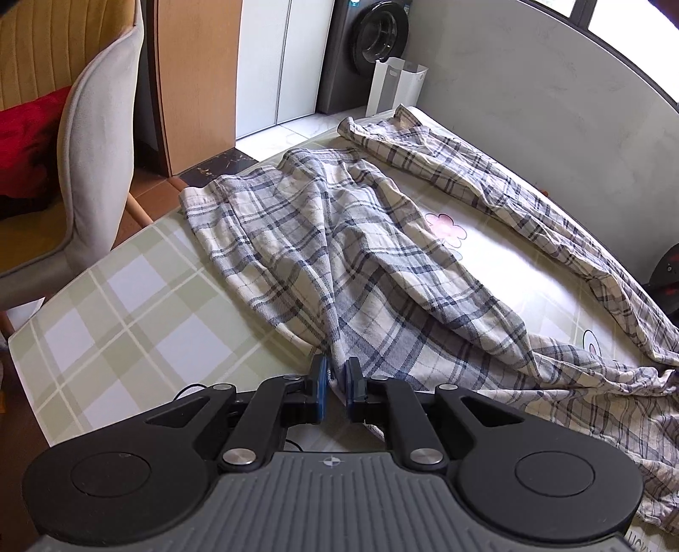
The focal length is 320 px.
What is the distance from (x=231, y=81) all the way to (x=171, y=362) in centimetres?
111.4

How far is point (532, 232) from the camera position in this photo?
0.299 m

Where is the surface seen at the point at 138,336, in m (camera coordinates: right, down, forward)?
(-0.128, 0.032, 0.180)

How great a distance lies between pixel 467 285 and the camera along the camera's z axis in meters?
0.238

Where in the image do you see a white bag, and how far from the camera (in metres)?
(394,85), 1.357 metres

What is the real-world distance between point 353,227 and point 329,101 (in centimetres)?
146.9

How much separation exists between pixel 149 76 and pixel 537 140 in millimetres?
1867

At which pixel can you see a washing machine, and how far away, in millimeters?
(369, 38), 1239 millimeters

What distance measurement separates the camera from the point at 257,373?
182 millimetres

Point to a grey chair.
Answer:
[98, 148]

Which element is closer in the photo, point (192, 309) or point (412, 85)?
point (192, 309)

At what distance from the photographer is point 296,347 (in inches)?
7.66

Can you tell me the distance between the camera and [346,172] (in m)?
0.304

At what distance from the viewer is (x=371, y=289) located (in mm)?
224

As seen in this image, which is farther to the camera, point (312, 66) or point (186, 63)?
point (312, 66)

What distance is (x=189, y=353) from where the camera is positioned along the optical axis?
18.1 centimetres

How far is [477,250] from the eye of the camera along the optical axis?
0.280 metres

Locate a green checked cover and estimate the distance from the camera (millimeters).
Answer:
(127, 314), 187 millimeters

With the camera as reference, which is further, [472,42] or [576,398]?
[472,42]

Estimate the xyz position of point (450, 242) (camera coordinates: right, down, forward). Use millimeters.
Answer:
(105, -41, 278)

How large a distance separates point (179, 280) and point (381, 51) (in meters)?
1.755
